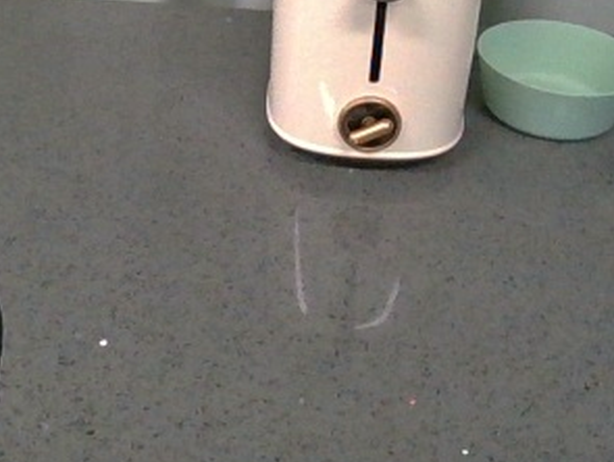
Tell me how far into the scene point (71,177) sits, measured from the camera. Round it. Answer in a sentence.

Along the camera's viewing axis, point (71,177) is 21 inches out.

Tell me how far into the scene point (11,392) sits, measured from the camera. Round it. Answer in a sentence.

Along the camera's viewing axis, point (11,392) is 16 inches out.

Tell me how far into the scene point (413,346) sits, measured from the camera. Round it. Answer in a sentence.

Along the camera's viewing axis, point (413,346) is 17 inches out.

